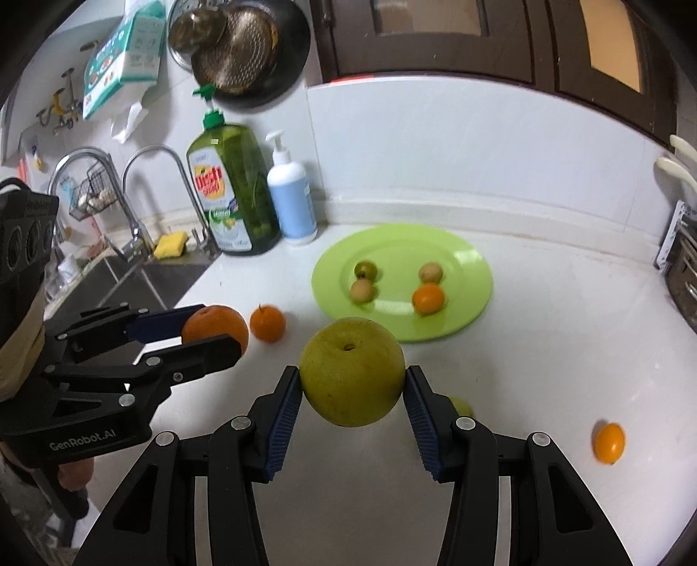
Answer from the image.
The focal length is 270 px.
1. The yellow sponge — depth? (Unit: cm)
51.5 cm
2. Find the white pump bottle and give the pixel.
column 291, row 200
